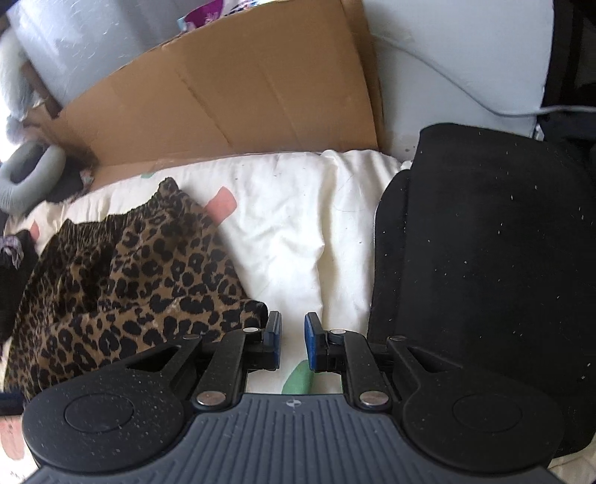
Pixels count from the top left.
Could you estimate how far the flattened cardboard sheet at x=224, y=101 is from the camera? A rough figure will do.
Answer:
312 millimetres.
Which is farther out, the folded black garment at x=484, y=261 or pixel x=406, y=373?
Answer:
The folded black garment at x=484, y=261.
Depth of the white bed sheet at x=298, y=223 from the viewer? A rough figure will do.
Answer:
273 millimetres.
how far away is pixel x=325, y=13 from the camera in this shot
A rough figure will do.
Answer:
168 millimetres.
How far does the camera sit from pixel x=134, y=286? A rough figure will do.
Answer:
277 millimetres.
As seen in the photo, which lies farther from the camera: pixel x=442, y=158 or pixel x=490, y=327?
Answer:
Pixel x=442, y=158.
